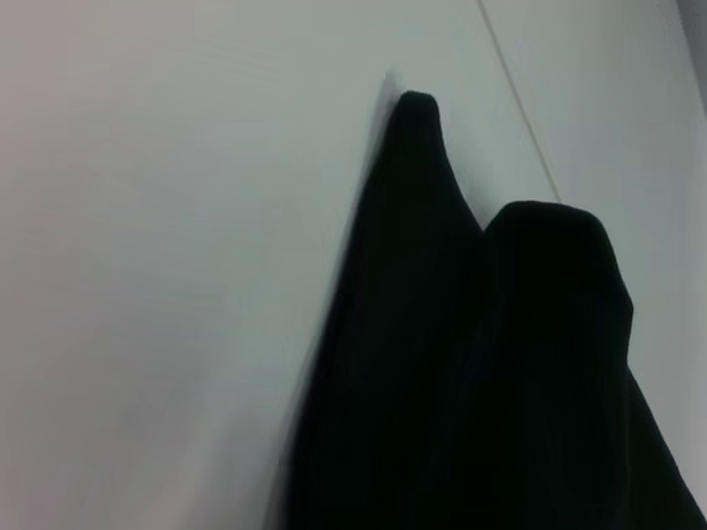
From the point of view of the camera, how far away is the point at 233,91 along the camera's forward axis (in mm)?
194

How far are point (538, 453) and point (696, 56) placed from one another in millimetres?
814

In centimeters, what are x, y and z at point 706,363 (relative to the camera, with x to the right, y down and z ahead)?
(31.1, 8.7, 72.4)

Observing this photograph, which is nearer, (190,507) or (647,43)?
(190,507)

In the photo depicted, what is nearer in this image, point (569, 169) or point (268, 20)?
point (268, 20)

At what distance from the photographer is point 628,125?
1.910 ft

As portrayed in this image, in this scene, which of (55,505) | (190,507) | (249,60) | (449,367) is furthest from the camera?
(449,367)

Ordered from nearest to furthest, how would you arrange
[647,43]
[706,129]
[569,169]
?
[569,169] < [647,43] < [706,129]

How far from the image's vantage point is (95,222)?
0.497ft

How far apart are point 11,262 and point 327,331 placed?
94 millimetres

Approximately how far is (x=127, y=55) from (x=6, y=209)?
0.046 meters

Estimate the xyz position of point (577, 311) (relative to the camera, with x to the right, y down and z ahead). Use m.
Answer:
(0.074, 0.015, 0.271)

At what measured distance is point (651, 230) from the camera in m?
0.601

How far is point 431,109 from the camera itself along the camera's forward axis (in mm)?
275

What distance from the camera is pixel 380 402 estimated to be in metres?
0.226

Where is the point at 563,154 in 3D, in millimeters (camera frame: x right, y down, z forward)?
(110, -58, 430)

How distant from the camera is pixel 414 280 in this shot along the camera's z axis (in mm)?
254

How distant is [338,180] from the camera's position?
229 millimetres

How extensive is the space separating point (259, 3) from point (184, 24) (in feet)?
0.107

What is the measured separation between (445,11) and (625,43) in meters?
0.345

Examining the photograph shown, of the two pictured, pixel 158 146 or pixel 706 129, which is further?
pixel 706 129

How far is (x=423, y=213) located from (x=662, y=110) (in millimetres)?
514

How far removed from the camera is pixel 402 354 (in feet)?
0.788
